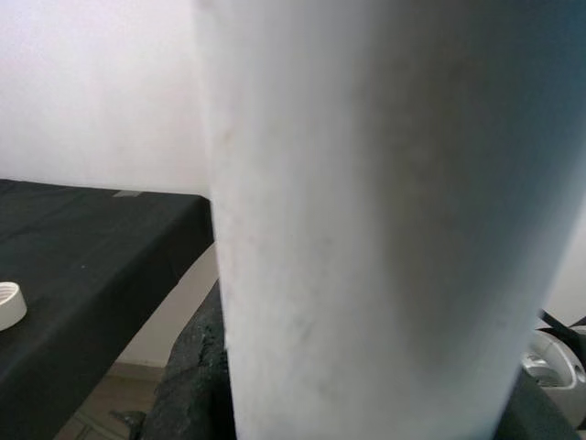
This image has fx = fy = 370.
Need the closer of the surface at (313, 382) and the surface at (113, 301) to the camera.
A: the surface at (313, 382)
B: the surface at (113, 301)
A
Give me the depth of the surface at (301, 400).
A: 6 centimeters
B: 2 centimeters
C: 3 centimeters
A
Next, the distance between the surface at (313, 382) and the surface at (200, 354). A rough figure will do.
2 centimeters.
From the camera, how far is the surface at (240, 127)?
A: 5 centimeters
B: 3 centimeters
A
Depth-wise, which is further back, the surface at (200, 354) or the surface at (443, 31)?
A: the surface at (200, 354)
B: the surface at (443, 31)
A
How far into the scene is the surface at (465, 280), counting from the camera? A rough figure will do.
5 centimeters.
